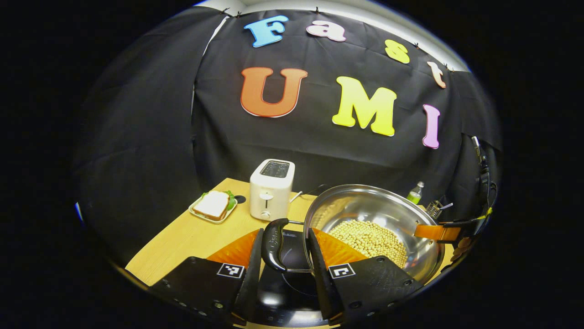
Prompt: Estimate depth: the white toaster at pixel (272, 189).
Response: 15.1 in.

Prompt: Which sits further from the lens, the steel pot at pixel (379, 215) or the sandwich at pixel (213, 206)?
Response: The sandwich.

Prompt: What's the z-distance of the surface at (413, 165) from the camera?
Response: 23.0 in.

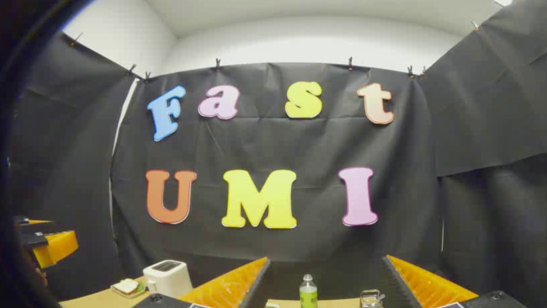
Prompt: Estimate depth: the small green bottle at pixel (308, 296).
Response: 21.6 in.

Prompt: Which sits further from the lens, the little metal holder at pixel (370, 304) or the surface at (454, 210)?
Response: The surface at (454, 210).

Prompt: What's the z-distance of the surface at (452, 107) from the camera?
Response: 29.6 in.

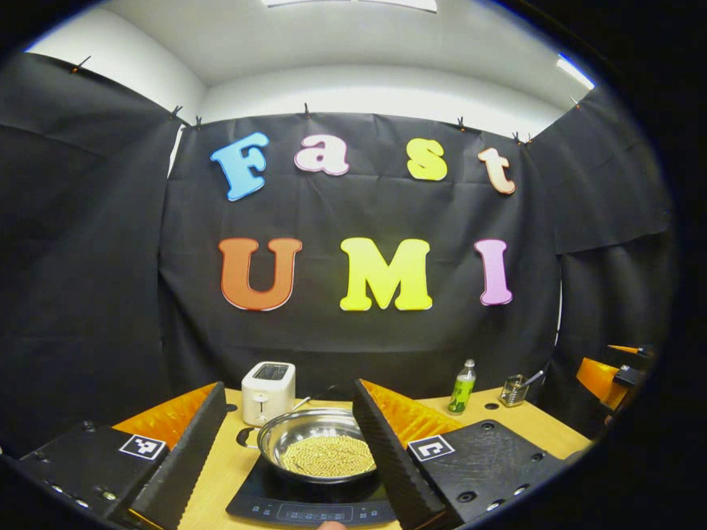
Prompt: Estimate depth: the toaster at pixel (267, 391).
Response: 20.4 in.

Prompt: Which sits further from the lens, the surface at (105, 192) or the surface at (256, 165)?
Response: The surface at (256, 165).

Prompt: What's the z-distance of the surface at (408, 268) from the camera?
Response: 36.9 in.

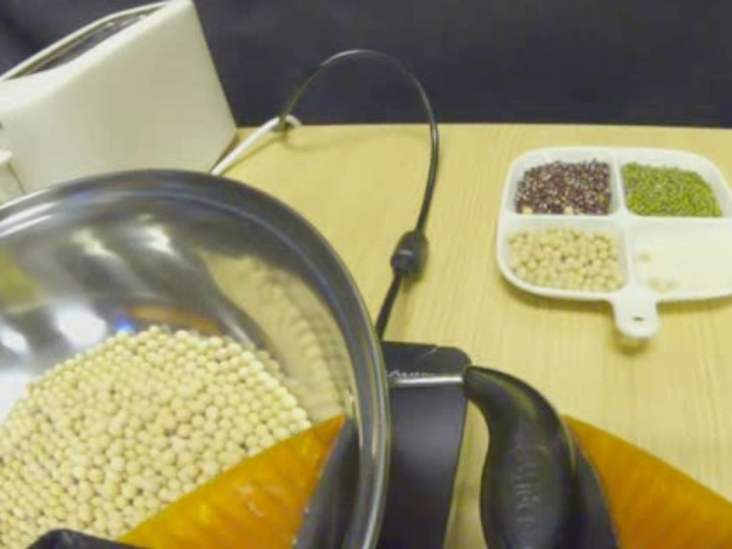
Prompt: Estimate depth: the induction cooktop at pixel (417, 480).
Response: 7.4 in.

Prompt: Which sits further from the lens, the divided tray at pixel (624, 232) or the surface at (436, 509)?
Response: The divided tray at pixel (624, 232).

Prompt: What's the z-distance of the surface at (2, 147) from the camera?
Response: 11.2 in.

